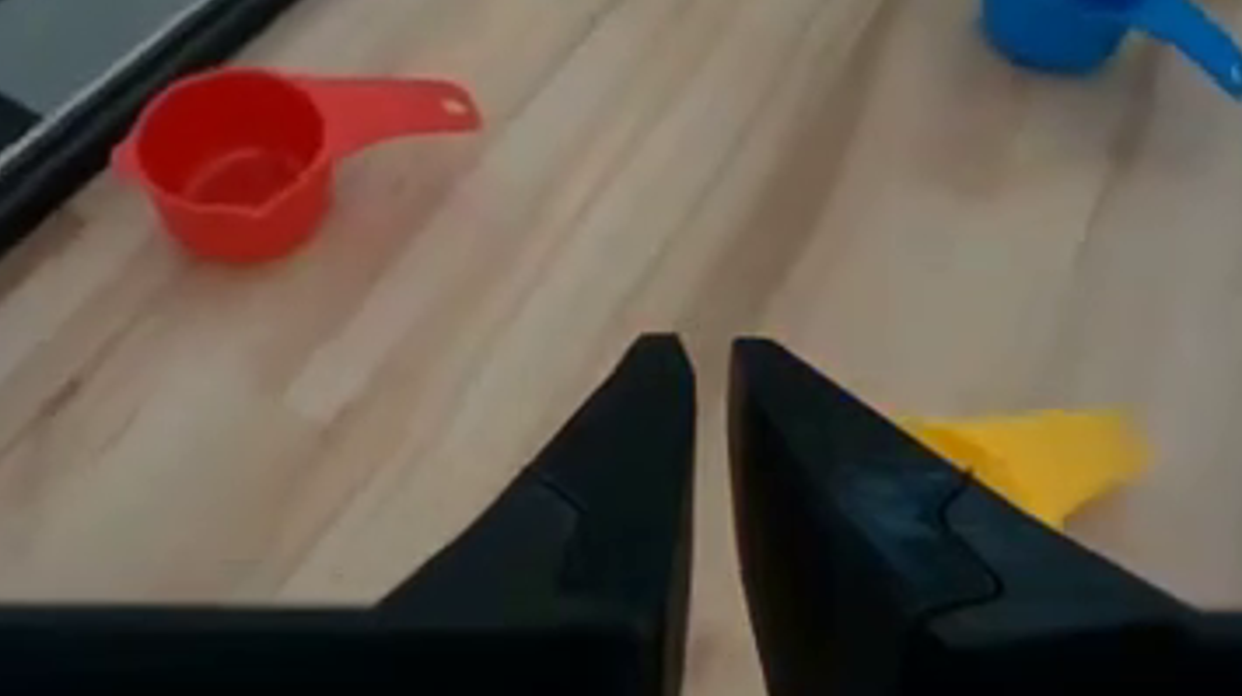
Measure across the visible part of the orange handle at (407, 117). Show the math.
Physical size ~ 6.4 cm
Opposite edges: (323, 117), (477, 117)
Size in the image = 477 - 323 = 154 px
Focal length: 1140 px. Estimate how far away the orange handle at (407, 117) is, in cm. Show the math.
Distance from the camera = focal length * physical size / size in the image = 1140 * 6.4 / 154 = 47.4 cm
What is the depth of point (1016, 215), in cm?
52.3
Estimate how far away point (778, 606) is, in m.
0.087
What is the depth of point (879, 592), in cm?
6.6
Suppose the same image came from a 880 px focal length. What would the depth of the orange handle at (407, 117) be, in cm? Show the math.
Distance from the camera = focal length * physical size / size in the image = 880 * 6.4 / 154 = 36.6 cm
